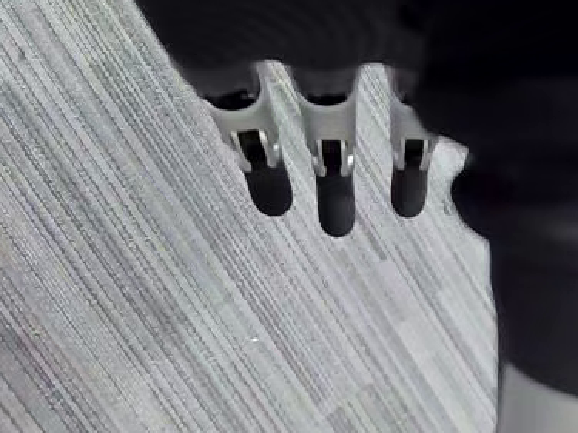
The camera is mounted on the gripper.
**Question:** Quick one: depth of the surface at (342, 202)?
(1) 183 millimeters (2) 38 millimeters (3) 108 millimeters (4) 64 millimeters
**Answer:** 1

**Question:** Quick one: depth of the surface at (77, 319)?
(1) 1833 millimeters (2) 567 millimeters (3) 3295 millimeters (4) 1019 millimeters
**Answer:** 2

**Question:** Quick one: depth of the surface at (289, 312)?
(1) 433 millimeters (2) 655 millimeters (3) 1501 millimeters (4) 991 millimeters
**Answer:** 2

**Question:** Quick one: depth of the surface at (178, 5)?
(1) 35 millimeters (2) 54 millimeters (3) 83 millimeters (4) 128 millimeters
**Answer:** 3

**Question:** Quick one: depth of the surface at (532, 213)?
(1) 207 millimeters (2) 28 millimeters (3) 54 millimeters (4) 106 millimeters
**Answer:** 3

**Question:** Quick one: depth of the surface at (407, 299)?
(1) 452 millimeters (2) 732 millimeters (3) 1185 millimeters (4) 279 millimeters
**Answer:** 2

